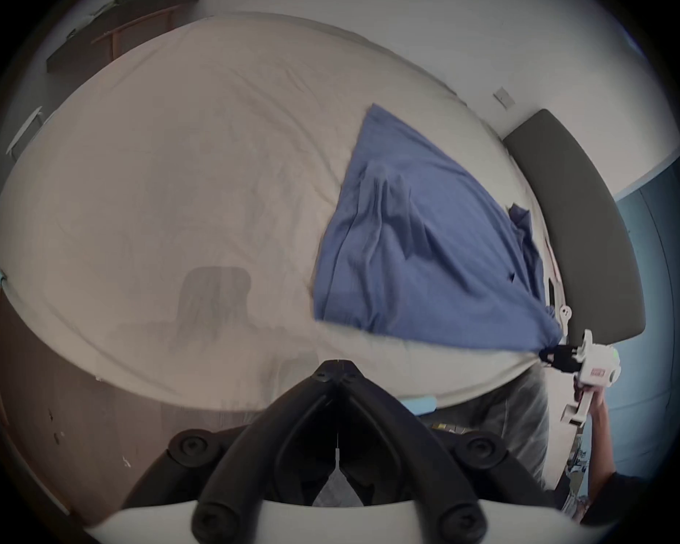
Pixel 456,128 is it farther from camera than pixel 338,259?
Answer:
Yes
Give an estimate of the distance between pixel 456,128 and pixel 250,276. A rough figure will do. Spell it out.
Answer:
Six hundred seventy-nine millimetres
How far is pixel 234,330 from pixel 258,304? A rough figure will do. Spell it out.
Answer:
Twenty-six millimetres
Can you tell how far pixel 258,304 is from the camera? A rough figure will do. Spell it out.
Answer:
One hundred forty-four millimetres
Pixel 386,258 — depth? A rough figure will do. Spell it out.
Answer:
One hundred ninety millimetres
